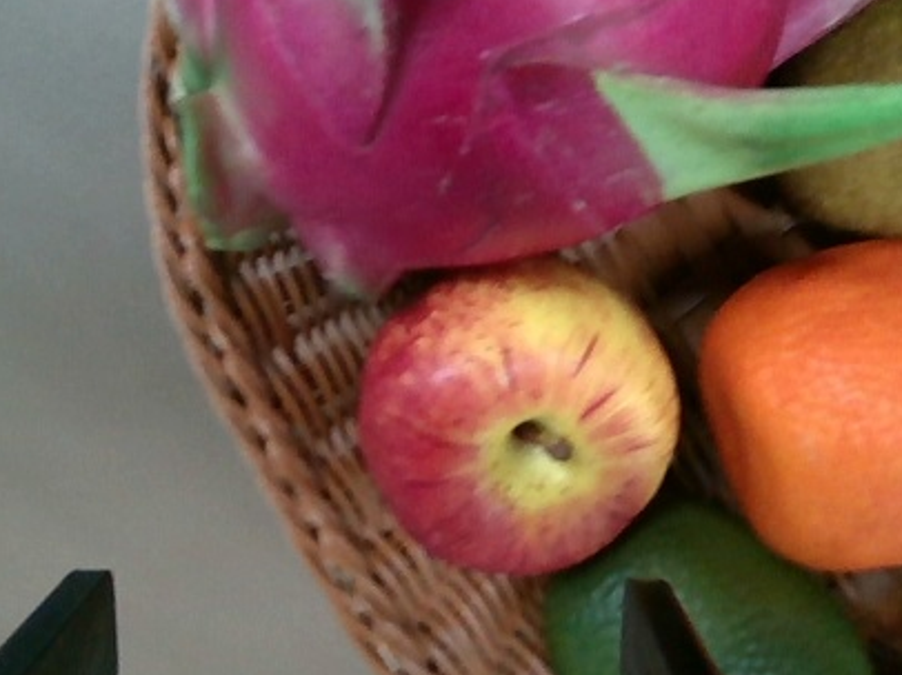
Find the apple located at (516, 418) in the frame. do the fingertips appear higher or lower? lower
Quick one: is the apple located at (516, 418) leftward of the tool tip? no
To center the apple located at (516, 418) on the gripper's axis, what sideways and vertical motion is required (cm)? 2.8 to the right and 3.9 up
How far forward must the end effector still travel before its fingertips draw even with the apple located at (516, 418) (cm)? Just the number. 0.9
